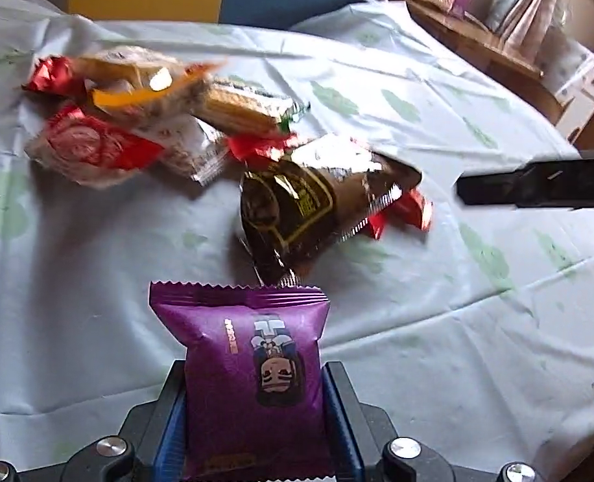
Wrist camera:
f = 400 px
How distant is pixel 574,103 from pixel 31,241 in cm? Leave out the unit.
=> 198.1
Which one is more distant from the lens: pixel 386,101 or pixel 31,241?
=> pixel 386,101
How far is pixel 386,101 from pixel 153,322 in cm? Leave out the unit.
=> 36.5
distance from pixel 332,469 to pixel 78,413 in cm? Leave out the unit.
=> 10.0
